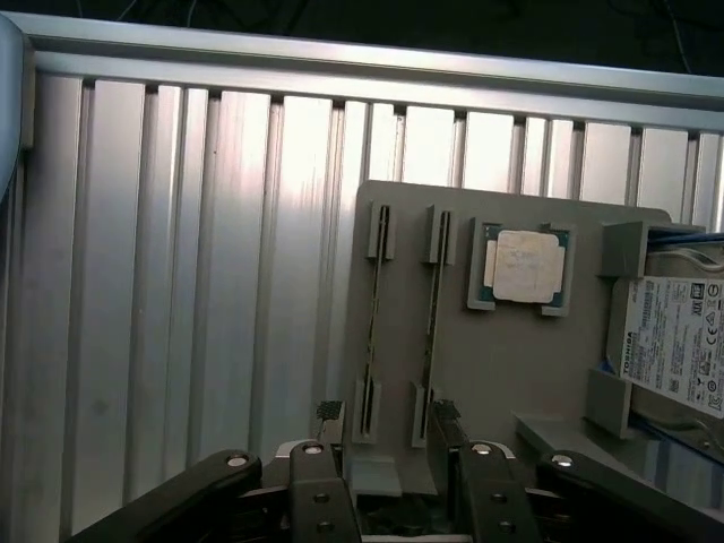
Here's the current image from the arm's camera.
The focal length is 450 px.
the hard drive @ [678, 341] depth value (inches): 8.7
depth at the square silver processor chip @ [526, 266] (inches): 10.7
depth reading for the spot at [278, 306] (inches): 11.4
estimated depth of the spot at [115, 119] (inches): 11.1
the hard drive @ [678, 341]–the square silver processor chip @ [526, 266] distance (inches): 3.4
